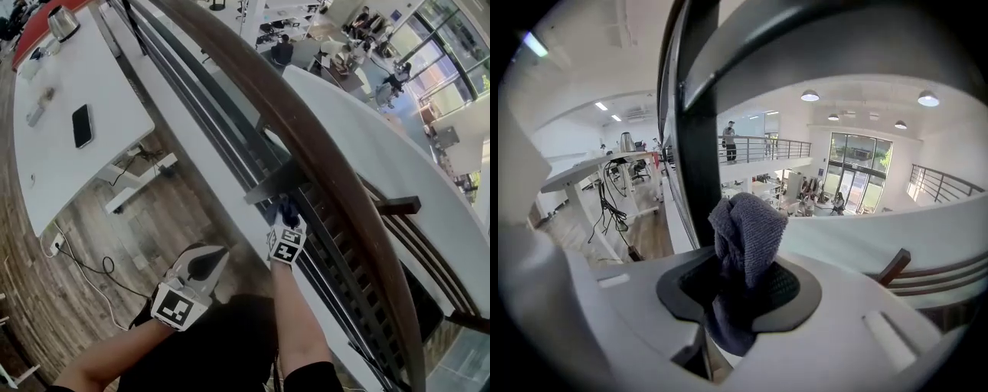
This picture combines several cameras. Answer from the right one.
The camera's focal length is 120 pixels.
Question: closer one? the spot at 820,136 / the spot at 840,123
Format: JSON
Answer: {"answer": "spot at 840,123"}

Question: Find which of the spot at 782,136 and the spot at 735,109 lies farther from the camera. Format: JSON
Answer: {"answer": "spot at 735,109"}

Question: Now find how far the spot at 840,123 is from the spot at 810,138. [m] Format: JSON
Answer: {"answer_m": 2.04}

